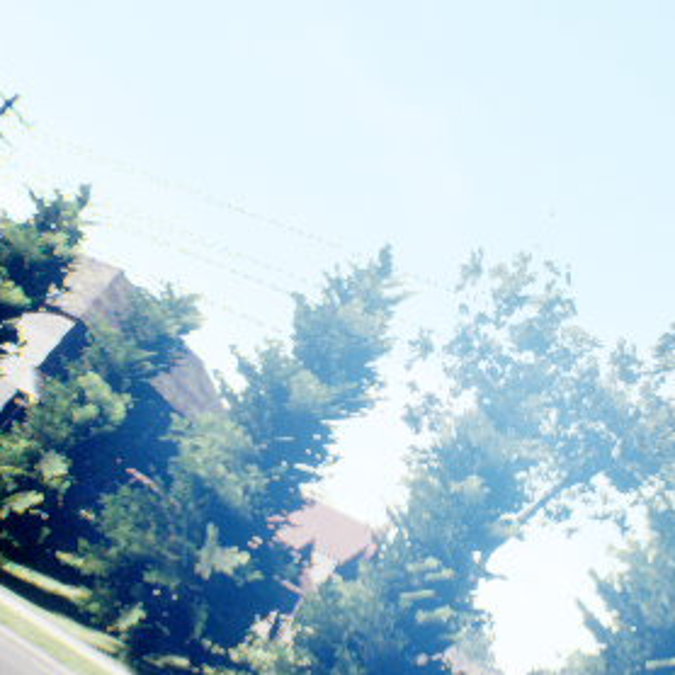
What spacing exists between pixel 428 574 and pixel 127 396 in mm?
10156

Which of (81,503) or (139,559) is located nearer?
(139,559)

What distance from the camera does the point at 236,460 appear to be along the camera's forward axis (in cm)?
2088

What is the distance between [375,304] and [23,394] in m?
17.7

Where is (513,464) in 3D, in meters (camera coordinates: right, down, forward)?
(4.28, 3.12, 18.14)

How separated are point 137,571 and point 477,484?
8041mm

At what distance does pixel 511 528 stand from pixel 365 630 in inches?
155

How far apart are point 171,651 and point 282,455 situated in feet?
22.6

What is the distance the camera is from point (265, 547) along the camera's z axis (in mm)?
20306

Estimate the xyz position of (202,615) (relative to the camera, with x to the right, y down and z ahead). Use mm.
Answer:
(-2804, 6251, 18197)

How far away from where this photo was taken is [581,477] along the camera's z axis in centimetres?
3798

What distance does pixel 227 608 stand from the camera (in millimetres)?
19065

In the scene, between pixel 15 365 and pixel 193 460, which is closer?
pixel 193 460

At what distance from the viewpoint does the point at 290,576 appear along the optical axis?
63.2 feet

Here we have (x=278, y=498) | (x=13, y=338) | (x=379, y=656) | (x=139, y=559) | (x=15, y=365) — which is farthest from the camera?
(x=15, y=365)

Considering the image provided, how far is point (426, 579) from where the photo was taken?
17464 millimetres

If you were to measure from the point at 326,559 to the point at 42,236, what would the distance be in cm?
4535

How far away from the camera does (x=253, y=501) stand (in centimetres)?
1994

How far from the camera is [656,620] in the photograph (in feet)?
50.0

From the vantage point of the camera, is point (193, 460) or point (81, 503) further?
point (81, 503)

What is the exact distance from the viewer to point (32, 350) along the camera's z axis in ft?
113

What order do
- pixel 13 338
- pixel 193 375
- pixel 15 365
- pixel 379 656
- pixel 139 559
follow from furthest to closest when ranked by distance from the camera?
pixel 193 375 > pixel 15 365 > pixel 13 338 > pixel 139 559 > pixel 379 656

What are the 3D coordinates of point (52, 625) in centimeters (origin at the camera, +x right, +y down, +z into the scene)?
(-594, 633, 1848)
